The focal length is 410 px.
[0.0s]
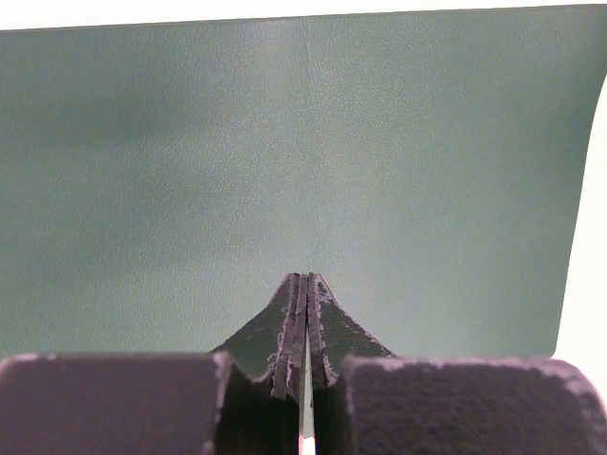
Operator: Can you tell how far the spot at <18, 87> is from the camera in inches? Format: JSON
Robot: {"estimate_in": 8}
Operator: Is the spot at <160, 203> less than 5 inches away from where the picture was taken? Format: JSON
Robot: {"estimate": false}
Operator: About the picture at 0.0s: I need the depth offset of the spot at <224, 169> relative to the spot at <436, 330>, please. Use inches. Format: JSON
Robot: {"estimate_in": -3}
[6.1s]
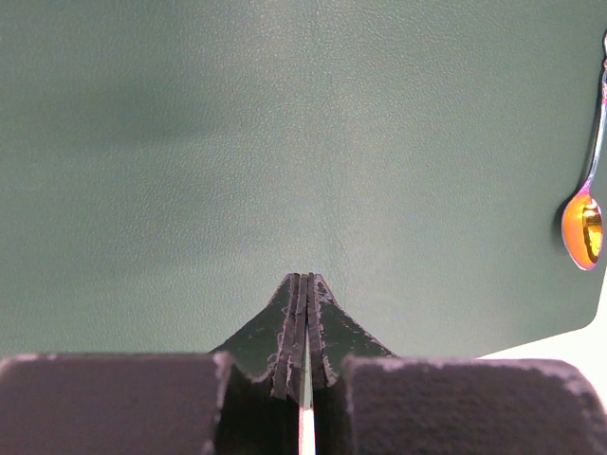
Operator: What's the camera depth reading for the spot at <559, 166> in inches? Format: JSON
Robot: {"estimate_in": 11}
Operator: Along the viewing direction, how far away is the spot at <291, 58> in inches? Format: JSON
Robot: {"estimate_in": 8}
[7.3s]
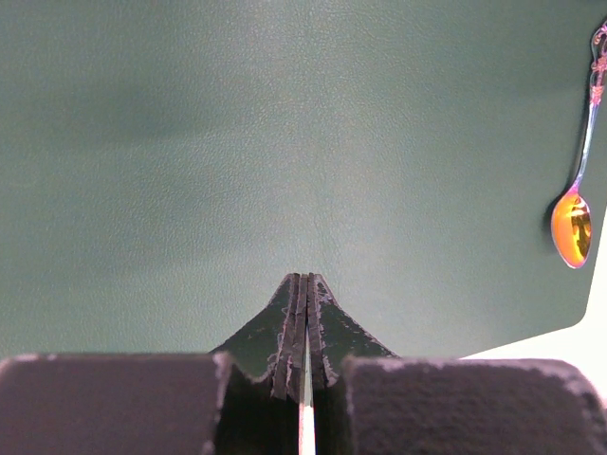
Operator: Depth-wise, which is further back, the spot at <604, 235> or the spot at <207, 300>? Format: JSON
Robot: {"estimate": "spot at <604, 235>"}
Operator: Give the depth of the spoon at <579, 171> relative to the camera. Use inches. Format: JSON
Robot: {"estimate_in": 11}
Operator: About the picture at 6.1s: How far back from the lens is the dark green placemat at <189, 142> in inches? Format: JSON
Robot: {"estimate_in": 9}
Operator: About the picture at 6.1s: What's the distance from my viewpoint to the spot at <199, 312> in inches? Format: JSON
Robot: {"estimate_in": 10}
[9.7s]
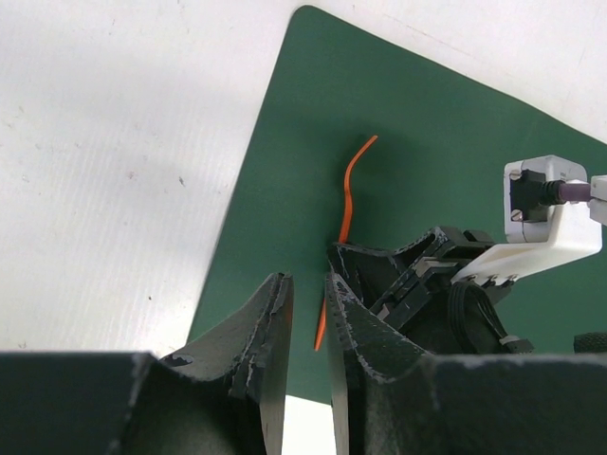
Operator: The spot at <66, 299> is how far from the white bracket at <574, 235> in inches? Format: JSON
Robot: {"estimate_in": 13}
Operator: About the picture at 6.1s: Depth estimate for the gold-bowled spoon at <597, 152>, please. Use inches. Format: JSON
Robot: {"estimate_in": 11}
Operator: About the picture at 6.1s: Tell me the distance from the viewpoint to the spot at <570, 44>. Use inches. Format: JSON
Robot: {"estimate_in": 10}
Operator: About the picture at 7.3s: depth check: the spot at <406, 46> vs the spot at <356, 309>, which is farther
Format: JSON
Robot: {"estimate": "spot at <356, 309>"}
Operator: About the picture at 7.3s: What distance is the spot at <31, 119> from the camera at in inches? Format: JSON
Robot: {"estimate_in": 8}
